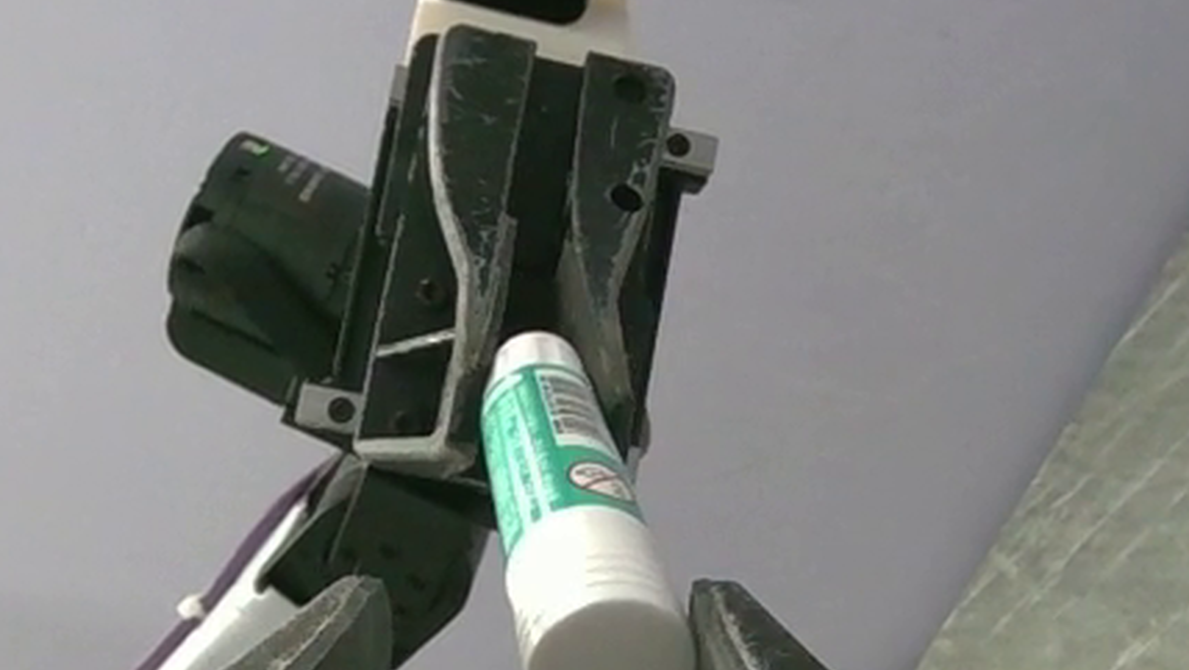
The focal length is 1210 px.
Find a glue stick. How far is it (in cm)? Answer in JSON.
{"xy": [601, 621], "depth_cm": 13.0}
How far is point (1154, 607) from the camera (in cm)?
61.6
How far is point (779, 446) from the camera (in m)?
0.798
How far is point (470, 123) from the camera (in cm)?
26.0
